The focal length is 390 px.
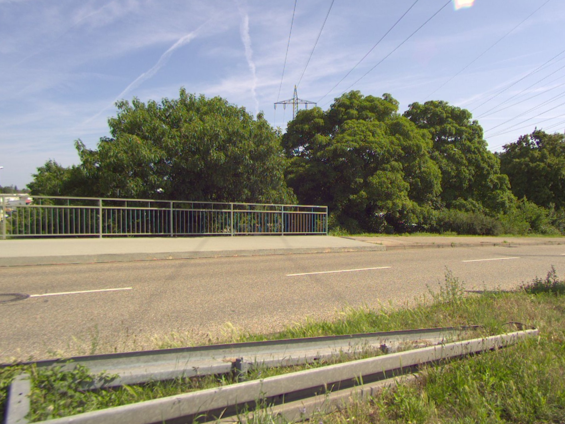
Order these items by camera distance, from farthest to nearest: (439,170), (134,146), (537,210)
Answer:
(537,210), (439,170), (134,146)

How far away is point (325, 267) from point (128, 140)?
743 cm

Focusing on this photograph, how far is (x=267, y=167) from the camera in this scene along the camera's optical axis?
50.3 ft

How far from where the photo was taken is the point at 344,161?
79.7ft

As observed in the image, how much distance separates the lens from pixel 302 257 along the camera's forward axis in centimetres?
1231

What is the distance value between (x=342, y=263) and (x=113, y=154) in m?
7.83

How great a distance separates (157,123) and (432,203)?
20.8 metres

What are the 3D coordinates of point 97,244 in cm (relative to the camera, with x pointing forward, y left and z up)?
(1177, 557, -93)

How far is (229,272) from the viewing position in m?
8.94

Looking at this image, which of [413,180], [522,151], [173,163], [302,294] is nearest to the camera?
[302,294]

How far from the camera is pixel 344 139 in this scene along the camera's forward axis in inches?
958

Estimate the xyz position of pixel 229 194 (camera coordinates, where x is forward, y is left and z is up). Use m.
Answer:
(15.85, 2.17, 0.66)

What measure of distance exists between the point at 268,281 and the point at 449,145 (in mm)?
26302

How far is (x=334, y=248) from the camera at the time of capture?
44.4 ft

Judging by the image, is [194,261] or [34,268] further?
[194,261]

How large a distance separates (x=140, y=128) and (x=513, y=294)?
12895 mm

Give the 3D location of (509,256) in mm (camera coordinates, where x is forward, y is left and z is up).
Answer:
(13822, -7881, -1497)

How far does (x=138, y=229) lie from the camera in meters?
15.8

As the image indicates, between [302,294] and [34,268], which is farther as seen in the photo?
[34,268]

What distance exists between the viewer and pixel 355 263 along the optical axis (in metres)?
10.8

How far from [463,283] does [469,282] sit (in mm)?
187

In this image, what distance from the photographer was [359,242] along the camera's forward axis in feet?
52.5

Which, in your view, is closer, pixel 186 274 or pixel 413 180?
pixel 186 274
